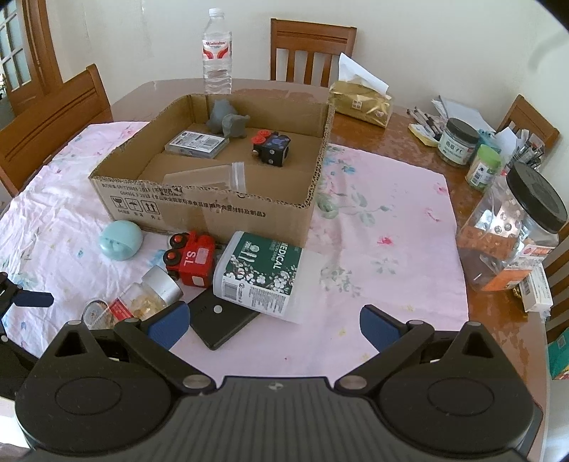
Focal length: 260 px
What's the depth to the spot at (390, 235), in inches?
approx. 11.9 inches
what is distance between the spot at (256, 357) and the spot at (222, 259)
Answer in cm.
approx. 9.0 centimetres
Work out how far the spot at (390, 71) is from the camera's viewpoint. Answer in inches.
approx. 39.1 inches
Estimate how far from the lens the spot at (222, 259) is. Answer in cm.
approx. 21.3 centimetres
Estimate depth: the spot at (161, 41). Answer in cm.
approx. 104.7 centimetres
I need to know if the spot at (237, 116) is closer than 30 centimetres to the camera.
no
